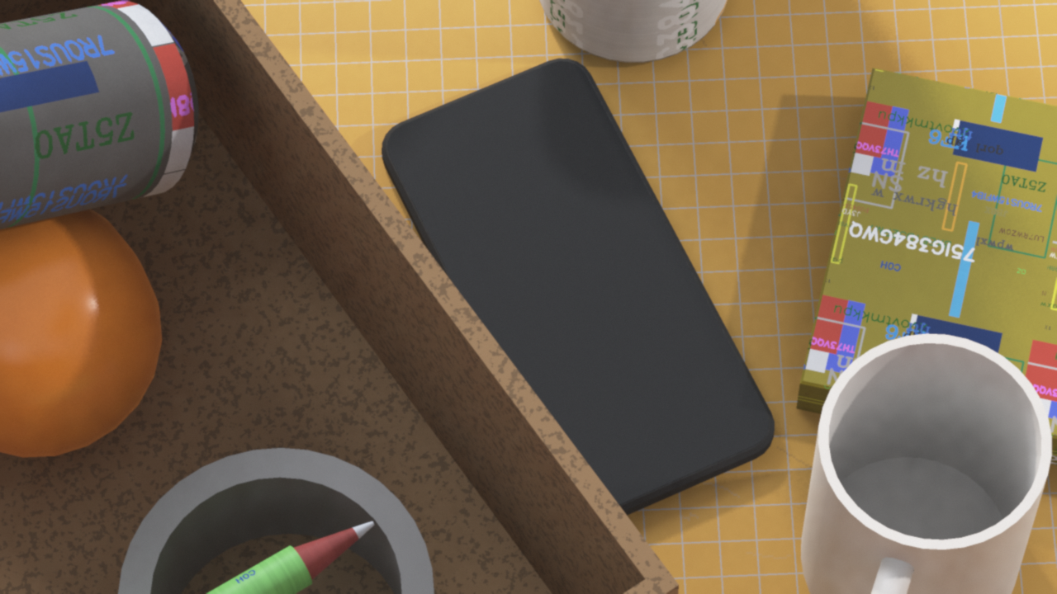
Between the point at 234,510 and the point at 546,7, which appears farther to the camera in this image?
the point at 546,7

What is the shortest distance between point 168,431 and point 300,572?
103 millimetres

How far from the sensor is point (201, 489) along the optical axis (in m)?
1.215

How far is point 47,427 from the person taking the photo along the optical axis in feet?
4.001

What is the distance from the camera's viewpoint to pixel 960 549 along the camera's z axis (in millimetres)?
1161

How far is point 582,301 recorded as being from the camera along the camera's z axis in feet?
4.224

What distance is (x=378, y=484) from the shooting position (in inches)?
47.86

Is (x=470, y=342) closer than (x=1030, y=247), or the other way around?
(x=470, y=342)

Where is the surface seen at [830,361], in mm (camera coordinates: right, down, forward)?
(96, 21, 1263)

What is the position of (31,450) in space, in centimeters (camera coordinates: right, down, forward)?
(-15.4, 4.8, 123.1)

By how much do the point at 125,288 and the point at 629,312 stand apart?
0.555ft

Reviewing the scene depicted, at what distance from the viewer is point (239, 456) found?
4.002ft

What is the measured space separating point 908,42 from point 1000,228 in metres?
0.086

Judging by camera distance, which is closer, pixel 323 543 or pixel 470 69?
pixel 323 543

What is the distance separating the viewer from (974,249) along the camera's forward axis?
1279 mm

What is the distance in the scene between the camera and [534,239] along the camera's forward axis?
1297 millimetres

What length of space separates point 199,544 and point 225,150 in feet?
0.486
